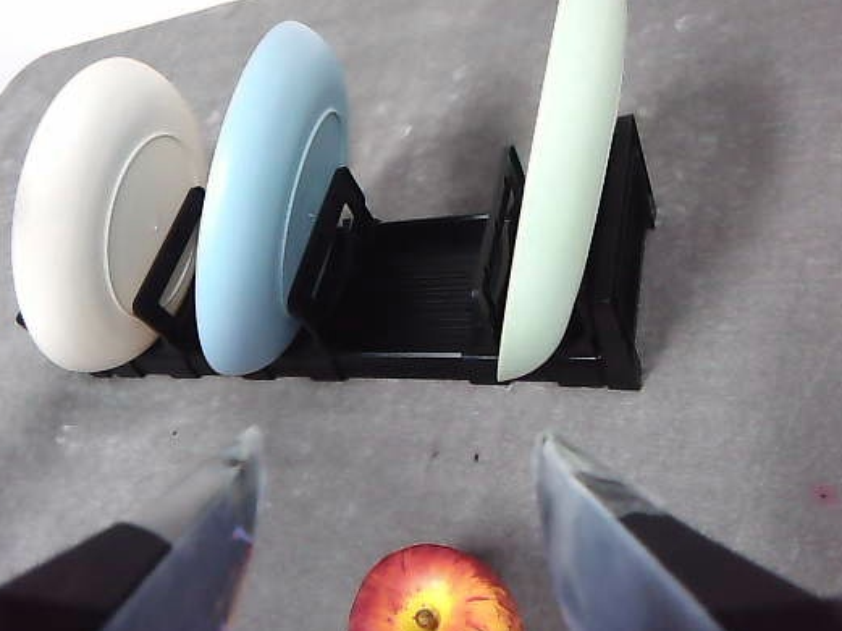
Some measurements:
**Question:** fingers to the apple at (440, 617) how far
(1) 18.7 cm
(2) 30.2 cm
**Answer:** (1)

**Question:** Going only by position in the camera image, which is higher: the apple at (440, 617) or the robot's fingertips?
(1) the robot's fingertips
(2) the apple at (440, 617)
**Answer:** (1)

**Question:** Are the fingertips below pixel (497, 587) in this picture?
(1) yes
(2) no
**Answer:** (2)

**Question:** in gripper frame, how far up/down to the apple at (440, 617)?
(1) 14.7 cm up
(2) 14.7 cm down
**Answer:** (2)

